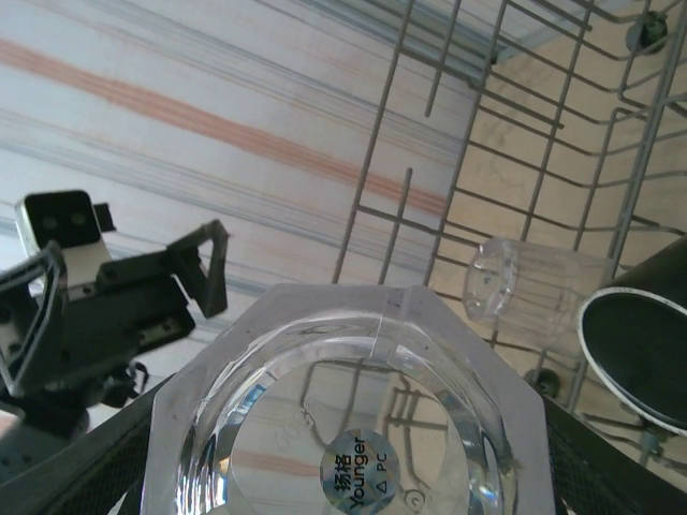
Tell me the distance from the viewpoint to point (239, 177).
About 65.5 cm

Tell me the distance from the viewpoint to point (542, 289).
About 29.7 cm

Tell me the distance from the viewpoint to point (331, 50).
About 65.3 cm

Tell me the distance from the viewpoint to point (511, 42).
About 62.2 cm

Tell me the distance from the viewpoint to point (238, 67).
About 62.6 cm

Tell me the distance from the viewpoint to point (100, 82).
About 58.4 cm

